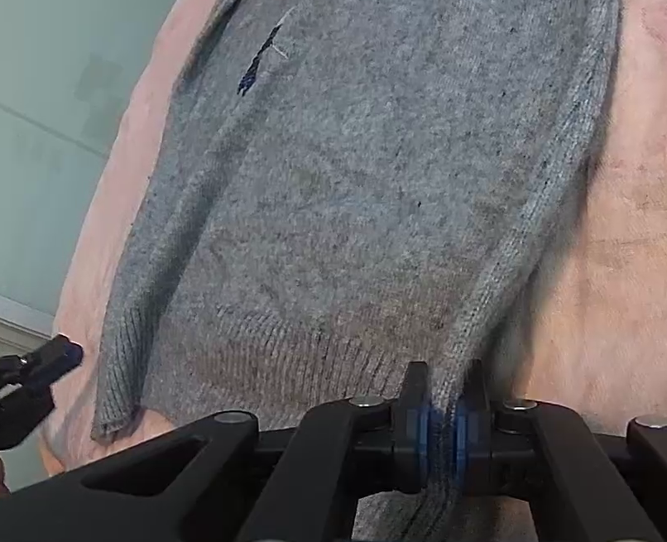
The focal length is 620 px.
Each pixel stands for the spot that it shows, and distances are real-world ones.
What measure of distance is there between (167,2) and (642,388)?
1144 millimetres

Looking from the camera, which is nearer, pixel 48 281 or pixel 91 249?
pixel 91 249

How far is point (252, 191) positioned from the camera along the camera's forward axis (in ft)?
0.960

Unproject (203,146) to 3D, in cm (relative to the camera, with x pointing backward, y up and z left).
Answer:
(-39.8, 8.1, 8.8)

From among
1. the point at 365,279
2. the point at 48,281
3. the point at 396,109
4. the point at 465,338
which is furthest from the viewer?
the point at 48,281

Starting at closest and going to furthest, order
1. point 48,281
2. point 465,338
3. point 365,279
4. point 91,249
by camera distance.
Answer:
point 465,338 → point 365,279 → point 91,249 → point 48,281

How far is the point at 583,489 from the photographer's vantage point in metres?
0.068

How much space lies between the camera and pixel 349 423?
0.095m

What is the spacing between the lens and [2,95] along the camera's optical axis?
2.886 ft

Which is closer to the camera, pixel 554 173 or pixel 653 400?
pixel 653 400

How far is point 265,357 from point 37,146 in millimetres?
863

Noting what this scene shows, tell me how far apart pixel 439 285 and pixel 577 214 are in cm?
4.2

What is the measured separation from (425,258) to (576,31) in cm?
8.4

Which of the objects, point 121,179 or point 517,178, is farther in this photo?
point 121,179

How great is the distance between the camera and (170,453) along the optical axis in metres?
0.087

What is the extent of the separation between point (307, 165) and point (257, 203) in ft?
0.117

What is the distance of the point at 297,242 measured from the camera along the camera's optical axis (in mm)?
234

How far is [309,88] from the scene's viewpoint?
0.301 meters

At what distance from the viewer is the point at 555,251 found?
0.486 ft

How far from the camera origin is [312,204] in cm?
23.6

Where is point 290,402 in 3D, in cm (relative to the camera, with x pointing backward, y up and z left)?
(-20.2, -4.3, 1.5)

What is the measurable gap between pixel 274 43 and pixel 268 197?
14.3 centimetres

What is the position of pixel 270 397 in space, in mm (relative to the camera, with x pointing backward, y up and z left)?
(-213, -44, 23)
